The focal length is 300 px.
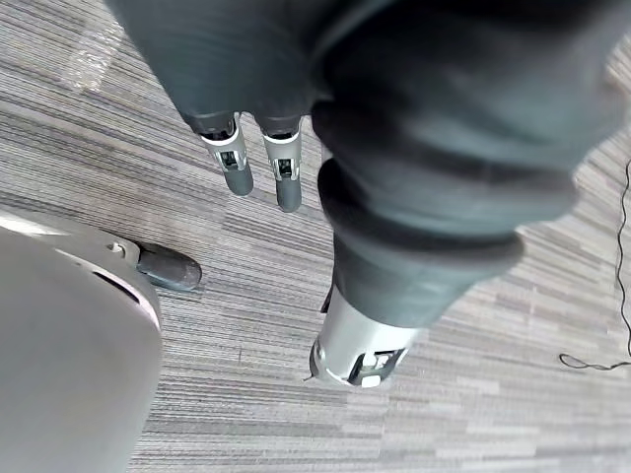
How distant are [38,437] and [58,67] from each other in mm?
588

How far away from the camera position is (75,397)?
157 millimetres

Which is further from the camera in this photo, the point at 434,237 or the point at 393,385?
the point at 393,385

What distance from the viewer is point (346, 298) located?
8.7 cm

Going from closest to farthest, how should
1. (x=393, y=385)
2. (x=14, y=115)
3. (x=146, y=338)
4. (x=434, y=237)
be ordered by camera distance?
(x=434, y=237), (x=146, y=338), (x=14, y=115), (x=393, y=385)

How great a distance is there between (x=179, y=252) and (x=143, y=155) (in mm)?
179

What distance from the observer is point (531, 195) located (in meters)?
0.059

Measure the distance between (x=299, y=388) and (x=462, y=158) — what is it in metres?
0.661

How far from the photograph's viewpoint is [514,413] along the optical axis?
2.892 feet

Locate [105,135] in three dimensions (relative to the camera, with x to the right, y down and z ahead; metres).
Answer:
(-0.365, -0.189, 0.500)

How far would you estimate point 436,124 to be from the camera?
53 millimetres

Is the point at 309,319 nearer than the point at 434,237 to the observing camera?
No

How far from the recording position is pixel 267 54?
68mm

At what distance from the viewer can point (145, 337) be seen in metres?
0.211

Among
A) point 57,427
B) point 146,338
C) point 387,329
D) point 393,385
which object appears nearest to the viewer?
point 387,329

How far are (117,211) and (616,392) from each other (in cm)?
158.2

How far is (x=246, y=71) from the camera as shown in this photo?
0.249 ft

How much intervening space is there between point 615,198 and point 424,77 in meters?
1.476

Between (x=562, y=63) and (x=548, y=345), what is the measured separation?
1155mm

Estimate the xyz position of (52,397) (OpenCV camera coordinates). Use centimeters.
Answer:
(-13.3, 7.2, 14.6)

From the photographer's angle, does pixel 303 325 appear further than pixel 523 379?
No

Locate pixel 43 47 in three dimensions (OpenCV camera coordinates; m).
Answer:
(-0.449, -0.321, 0.469)

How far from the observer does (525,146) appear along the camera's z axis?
1.95 inches
